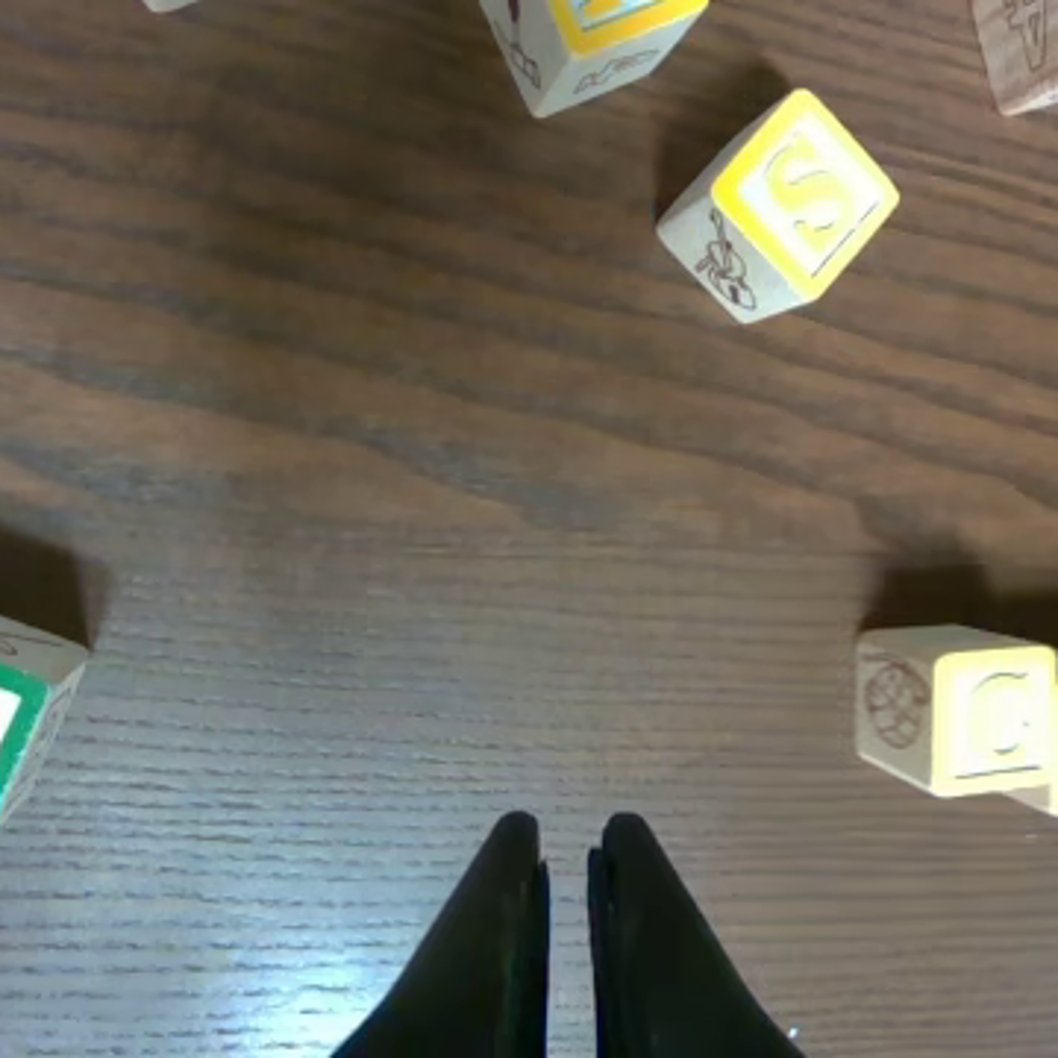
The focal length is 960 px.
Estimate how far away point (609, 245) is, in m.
0.20
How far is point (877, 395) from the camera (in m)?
0.22
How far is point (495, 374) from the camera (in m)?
0.20
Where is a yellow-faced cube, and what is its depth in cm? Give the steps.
Position in the image: (786, 204)
Endpoints: (708, 286), (853, 141)
Apparent span = sqrt((853 - 708)^2 + (286 - 141)^2) = 205 px
True span ≈ 3.9 cm
Depth = focal length * true span / apparent span = 960 * 3.9 / 205 = 18.3 cm
